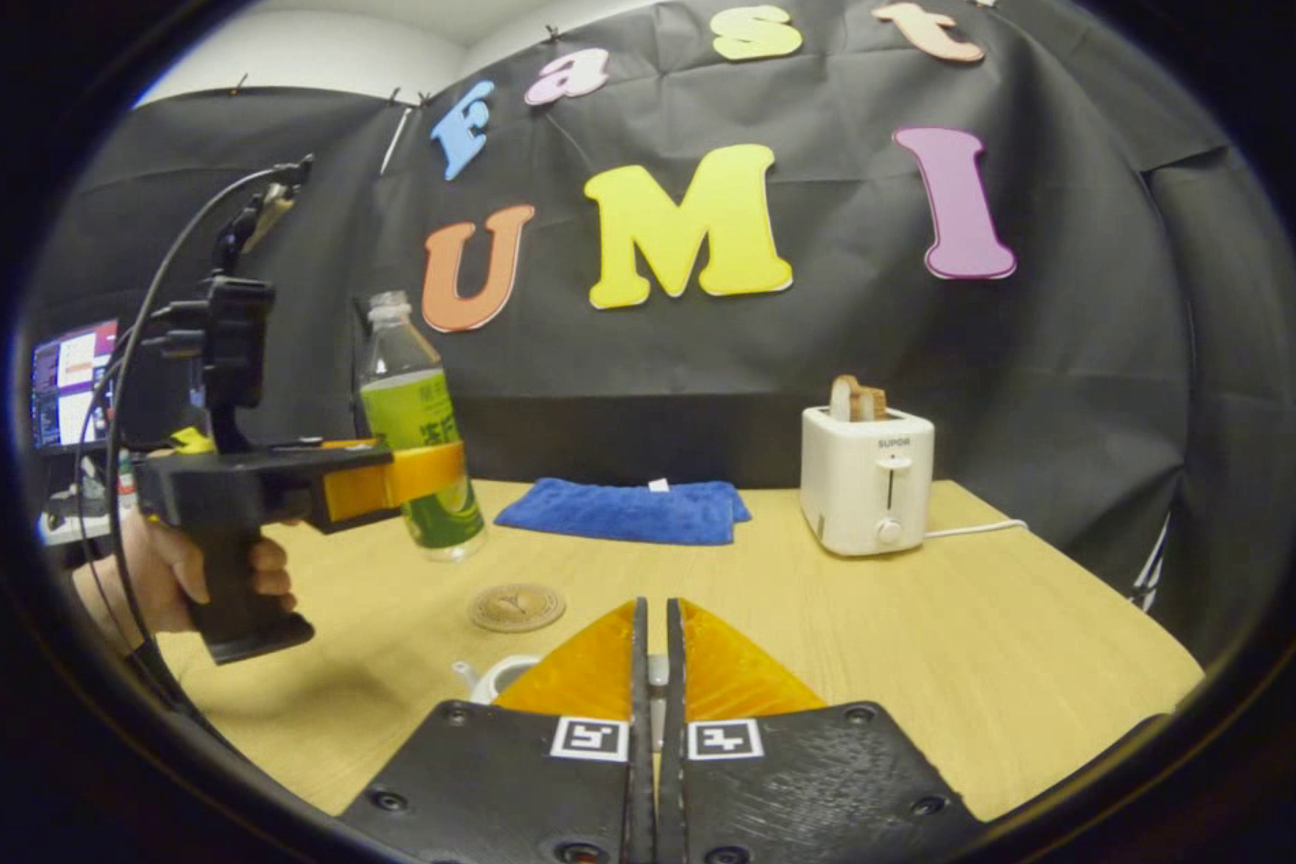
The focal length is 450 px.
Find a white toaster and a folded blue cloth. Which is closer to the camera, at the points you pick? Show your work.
White toaster: pixel (866, 477), depth ≈ 42.8 cm
Folded blue cloth: pixel (623, 511), depth ≈ 65.5 cm
Comparison: 42.8 < 65.5
Answer: white toaster
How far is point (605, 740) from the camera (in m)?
0.066
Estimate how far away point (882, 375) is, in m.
0.623
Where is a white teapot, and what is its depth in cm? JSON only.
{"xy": [487, 677], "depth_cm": 20.4}
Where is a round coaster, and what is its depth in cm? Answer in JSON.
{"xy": [517, 607], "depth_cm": 39.5}
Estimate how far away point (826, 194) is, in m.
0.586
